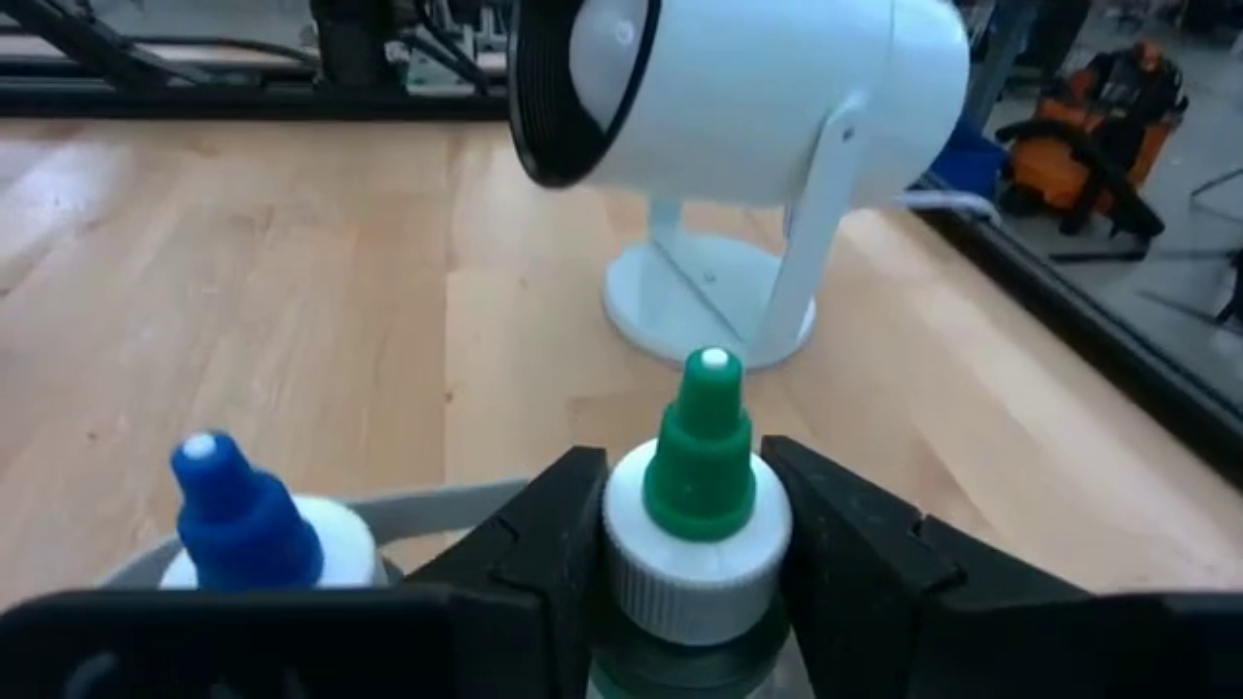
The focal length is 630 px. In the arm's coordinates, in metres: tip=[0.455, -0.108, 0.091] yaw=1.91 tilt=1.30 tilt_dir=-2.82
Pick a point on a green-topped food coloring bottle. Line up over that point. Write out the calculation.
Green-topped food coloring bottle: pixel (696, 484)
Spot straight below the gripper: below the image
Error right in the image ≈ -0.003 m
Error up in the image ≈ -0.022 m (measured parallel to the ground, though from here the point appears above the landing spot)
Image right, in the arm's axes = (cos(yaw), sin(yaw)) = (cos(1.91), sin(1.91)) = (-0.333, 0.943)
Image up, in the arm's axes = (-sin(yaw), cos(yaw)) = (-0.943, -0.333)
Move = error right × image right + error up × image up = -0.003 × (-0.333, 0.943) + (-0.022) × (-0.943, -0.333) = (0.022, 0.004) m
New position = tip + move = (0.455, -0.108) + (0.022, 0.004) = (0.477, -0.104) m
Length of the move = √(0.022² + 0.004²) = 0.022 m
Lined up before moving (within 0.02 m)? 0.022 ≥ 0.02, so no
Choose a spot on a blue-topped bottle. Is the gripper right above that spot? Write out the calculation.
Blue-topped bottle: pixel (234, 515)
Spot straight below the gripper: below the image
Error right in the image ≈ -0.056 m
Error up in the image ≈ -0.031 m (measured parallel to the ground, though from here the point appears above the landing spot)
Image right, in the arm's axes = (cos(yaw), sin(yaw)) = (cos(1.91), sin(1.91)) = (-0.333, 0.943)
Image up, in the arm's axes = (-sin(yaw), cos(yaw)) = (-0.943, -0.333)
Move = error right × image right + error up × image up = -0.056 × (-0.333, 0.943) + (-0.031) × (-0.943, -0.333) = (0.048, -0.042) m
New position = tip + move = (0.455, -0.108) + (0.048, -0.042) = (0.503, -0.150) m
Length of the move = √(0.048² + (-0.042)²) = 0.064 m
Lined up (within 0.02 m)? 0.064 ≥ 0.02, so no
